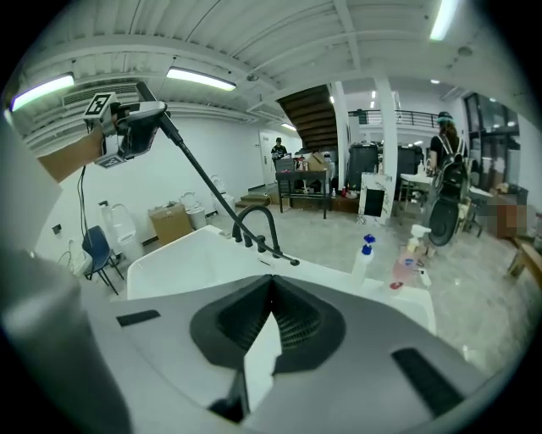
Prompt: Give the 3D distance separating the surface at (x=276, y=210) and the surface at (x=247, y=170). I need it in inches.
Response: 73 in

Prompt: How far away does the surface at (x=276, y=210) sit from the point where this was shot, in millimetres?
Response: 2923 mm

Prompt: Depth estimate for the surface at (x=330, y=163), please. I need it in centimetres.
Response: 272 cm

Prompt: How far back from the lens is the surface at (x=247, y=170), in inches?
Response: 153 in

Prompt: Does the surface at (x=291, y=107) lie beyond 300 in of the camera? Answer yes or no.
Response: no

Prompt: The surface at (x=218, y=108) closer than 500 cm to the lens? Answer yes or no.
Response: yes

